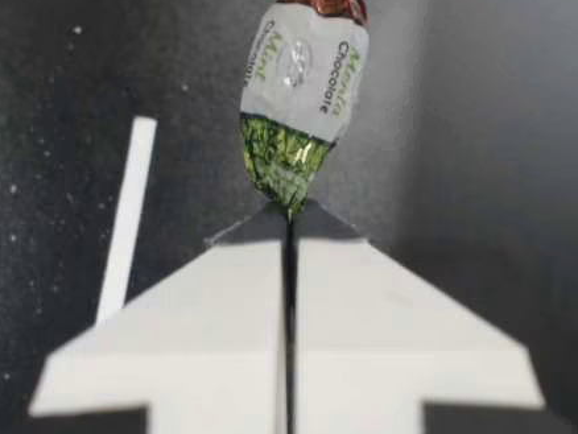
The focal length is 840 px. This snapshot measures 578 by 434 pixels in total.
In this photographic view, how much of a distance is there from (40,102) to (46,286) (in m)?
0.076

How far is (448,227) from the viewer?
15.37 inches

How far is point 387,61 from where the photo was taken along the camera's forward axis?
0.402m

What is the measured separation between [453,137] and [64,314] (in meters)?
0.199

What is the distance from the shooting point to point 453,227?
391 millimetres

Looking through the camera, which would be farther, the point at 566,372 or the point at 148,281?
the point at 566,372

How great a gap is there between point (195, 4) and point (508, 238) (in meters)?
0.181

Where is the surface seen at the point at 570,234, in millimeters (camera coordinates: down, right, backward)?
(8, 138, -412)

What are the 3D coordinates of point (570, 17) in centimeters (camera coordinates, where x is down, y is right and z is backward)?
(-10.5, 14.9, -44.7)

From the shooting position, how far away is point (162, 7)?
371 millimetres

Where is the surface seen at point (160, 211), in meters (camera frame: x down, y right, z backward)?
(-0.002, -0.053, -0.347)

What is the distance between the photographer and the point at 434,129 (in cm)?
40.1

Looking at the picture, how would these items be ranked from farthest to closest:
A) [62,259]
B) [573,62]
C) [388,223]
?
[573,62] > [388,223] > [62,259]

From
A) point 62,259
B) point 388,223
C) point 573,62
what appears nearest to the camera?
point 62,259

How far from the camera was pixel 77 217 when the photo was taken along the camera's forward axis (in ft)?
1.099

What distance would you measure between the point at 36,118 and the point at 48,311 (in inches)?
3.11

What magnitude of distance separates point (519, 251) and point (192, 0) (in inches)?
7.52

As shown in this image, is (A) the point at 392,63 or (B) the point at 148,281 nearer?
(B) the point at 148,281

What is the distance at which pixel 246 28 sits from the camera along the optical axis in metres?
0.380

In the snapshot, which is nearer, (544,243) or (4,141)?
(4,141)

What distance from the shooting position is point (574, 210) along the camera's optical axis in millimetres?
416

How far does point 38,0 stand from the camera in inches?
13.85

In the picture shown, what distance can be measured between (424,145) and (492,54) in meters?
0.067
